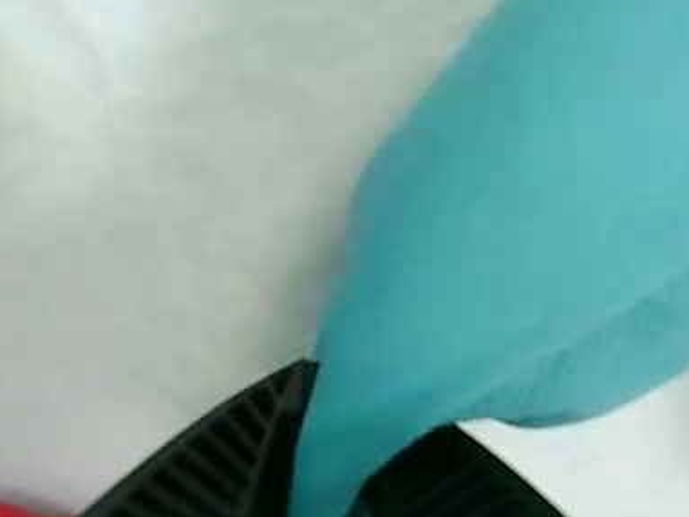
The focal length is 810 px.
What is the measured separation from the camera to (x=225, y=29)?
14.8 cm

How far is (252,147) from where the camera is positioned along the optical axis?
15.4 centimetres

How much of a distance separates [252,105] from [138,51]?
0.90 inches

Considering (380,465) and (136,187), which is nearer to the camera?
(380,465)

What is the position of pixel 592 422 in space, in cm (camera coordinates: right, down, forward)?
(5.0, 3.3, 16.2)

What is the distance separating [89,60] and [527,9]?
7.9 centimetres

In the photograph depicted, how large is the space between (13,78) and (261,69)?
4.7cm

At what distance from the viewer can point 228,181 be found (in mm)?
157

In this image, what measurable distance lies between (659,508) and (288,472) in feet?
0.289

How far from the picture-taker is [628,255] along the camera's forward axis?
0.400 ft

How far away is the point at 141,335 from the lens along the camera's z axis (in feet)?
0.552

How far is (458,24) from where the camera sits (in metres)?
0.143

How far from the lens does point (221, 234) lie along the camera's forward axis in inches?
6.30

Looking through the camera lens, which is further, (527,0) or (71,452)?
(71,452)

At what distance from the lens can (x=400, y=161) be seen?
0.462 ft

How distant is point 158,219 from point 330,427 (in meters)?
0.061

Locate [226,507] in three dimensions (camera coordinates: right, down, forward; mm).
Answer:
(-14, 30, 99)

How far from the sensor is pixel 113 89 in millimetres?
154

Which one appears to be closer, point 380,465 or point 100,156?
point 380,465

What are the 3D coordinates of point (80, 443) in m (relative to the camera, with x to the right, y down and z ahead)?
(-0.057, 0.040, 0.177)

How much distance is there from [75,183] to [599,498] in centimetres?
12.3
